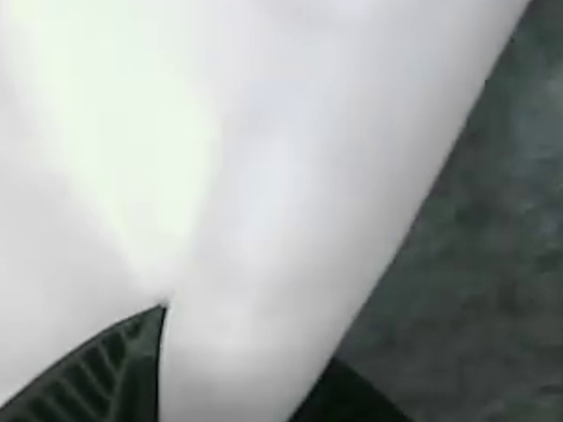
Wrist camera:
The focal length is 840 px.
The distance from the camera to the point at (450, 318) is 14.6 centimeters.
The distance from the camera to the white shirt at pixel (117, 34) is 11.7 centimeters.
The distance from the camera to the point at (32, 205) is 12.5 centimeters.
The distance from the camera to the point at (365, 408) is 10.8 centimeters.
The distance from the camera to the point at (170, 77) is 11.9 centimeters.
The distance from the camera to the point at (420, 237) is 13.8 centimeters.
